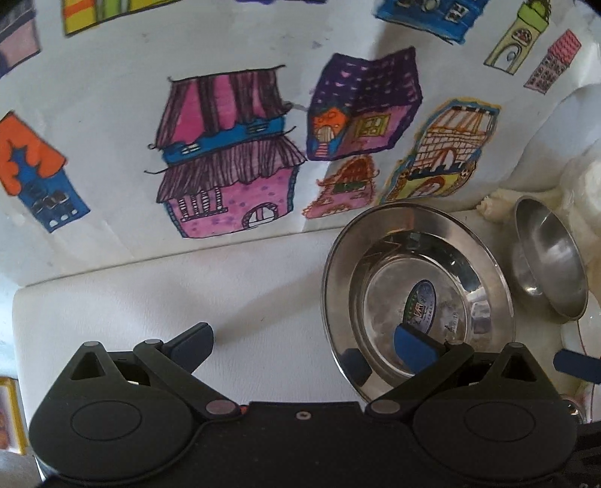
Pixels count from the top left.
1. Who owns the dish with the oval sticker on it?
I can't tell who owns it from the photo.
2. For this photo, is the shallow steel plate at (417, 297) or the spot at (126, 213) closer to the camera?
spot at (126, 213)
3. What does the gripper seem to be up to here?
It seems to be picking up or placing a round, shiny dish by its rim.
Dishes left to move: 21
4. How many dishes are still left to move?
There are 21 dishes left to move.
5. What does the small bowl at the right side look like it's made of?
It looks like it's made of metal, probably stainless steel.
